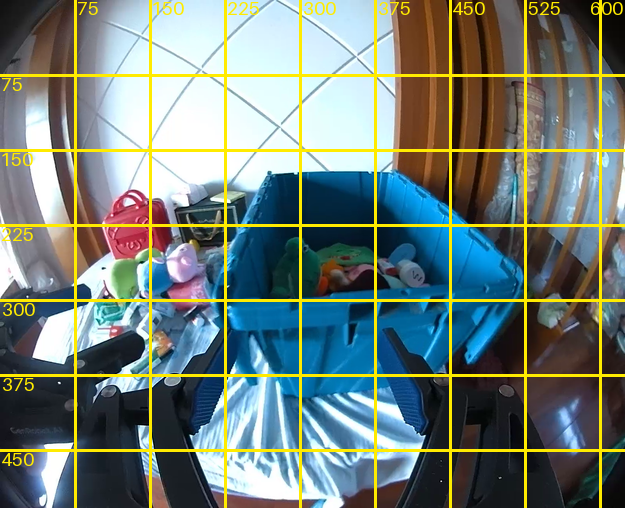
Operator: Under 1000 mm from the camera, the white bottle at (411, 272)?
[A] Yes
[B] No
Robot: [A]
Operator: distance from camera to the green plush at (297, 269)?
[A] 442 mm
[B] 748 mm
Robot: [A]
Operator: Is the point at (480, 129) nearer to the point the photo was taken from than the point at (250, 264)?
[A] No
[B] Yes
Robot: [A]
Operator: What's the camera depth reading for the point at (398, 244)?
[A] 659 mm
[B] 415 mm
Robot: [A]
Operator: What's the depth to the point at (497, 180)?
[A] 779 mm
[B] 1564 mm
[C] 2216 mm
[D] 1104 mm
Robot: [A]
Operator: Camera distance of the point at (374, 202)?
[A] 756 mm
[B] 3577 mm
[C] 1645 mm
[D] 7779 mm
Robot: [A]
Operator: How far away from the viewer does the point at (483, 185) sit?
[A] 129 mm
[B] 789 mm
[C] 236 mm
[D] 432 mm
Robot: [B]
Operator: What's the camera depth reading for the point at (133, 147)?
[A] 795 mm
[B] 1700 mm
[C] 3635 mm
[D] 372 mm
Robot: [A]
